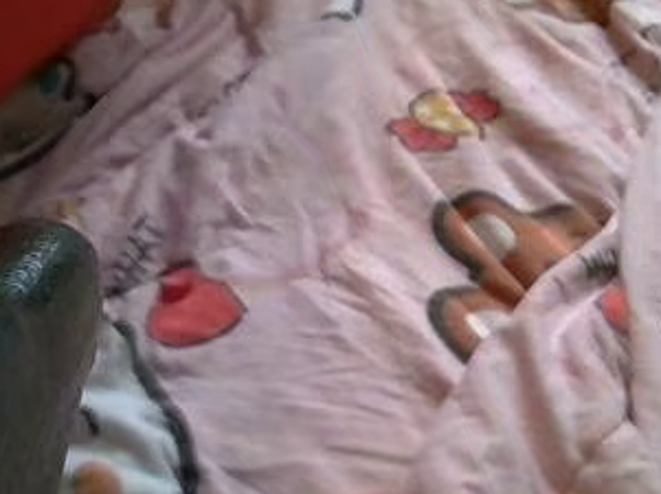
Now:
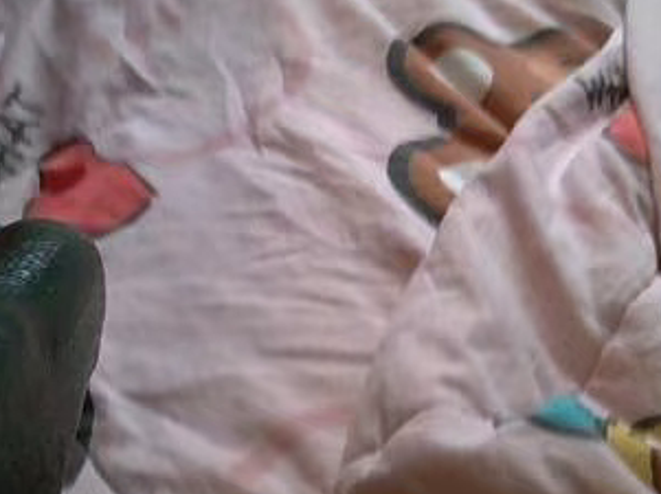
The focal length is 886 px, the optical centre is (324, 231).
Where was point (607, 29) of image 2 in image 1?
[608, 210]
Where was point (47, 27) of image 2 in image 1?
[169, 168]
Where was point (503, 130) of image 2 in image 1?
[520, 288]
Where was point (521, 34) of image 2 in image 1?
[540, 205]
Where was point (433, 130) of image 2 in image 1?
[465, 281]
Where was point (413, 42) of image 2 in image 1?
[453, 204]
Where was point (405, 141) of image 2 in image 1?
[441, 288]
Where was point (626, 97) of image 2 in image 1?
[616, 275]
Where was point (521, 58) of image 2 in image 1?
[538, 226]
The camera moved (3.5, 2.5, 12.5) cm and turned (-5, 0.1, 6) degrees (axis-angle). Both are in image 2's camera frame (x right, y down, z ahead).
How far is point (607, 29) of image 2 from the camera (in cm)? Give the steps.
Match in image 1: (608, 210)
Lens distortion: small
With the camera's turn undone = (608, 210) rotated by (5, -0.1, -6) degrees = (601, 103)
Disparity in y = 103 - 29 = 74 px
Pixels from centre = 103 - 231 = -128 px
Depth = (focal length · move down - pixels from centre · move ahead) / disparity = (886 · 2.5 - (-128) · 12.5) / 74 = (2215 - (-1600)) / 74 = 3815 / 74 = 51.6 cm
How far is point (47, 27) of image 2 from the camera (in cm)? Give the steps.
Match in image 1: (169, 168)
Lens distortion: small
With the camera's turn undone = (169, 168) rotated by (5, -0.1, -6) degrees = (156, 107)
Disparity in x = 156 - 47 = 109 px
Pixels from centre = 156 - 324 = -168 px
Depth = (focal length · move right - pixels from centre · move ahead) / disparity = (886 · 3.5 - (-168) · 12.5) / 109 = (3101 - (-2100)) / 109 = 5201 / 109 = 47.7 cm
